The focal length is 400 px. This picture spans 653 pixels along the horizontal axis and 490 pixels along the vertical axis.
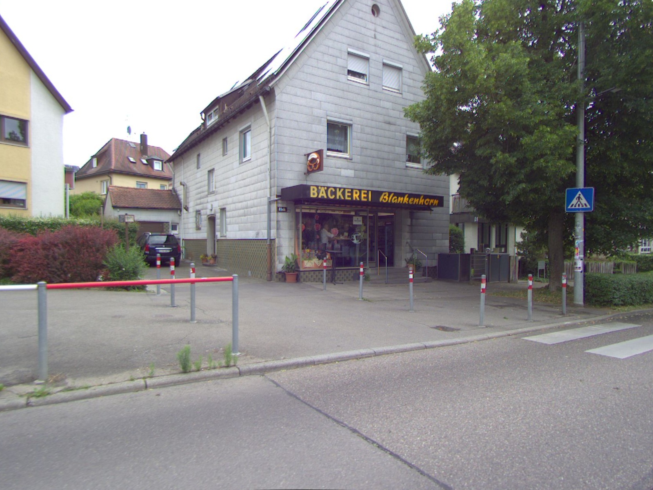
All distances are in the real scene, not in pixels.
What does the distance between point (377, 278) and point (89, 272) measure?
932 cm

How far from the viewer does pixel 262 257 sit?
14.3 m

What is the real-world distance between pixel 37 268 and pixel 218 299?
197 inches

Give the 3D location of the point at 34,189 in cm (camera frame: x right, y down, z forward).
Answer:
(-1376, -252, 1817)

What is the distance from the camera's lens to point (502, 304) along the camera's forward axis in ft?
34.5

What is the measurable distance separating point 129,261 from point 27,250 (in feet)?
7.96

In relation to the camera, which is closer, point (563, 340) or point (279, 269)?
point (563, 340)

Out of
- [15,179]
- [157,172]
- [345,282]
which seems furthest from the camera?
[157,172]

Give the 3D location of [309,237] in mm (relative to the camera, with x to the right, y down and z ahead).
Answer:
(-649, -274, 14886)

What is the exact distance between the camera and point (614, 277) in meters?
11.0

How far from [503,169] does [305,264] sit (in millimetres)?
6643

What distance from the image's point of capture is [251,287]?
11188 millimetres

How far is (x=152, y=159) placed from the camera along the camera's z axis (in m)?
40.0

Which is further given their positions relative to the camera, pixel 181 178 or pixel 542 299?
pixel 181 178

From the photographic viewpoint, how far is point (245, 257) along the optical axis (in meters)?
15.6

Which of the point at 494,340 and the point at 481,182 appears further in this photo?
the point at 481,182

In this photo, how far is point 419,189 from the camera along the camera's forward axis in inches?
690

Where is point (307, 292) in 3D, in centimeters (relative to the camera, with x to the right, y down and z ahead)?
(-52, 123, 1087)

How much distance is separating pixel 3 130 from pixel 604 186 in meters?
26.7

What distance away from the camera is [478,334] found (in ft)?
23.2

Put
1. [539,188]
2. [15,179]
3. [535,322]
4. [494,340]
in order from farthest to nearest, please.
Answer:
[15,179] > [539,188] > [535,322] > [494,340]

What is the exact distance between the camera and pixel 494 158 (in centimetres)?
1056

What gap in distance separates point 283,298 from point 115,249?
4.76 m
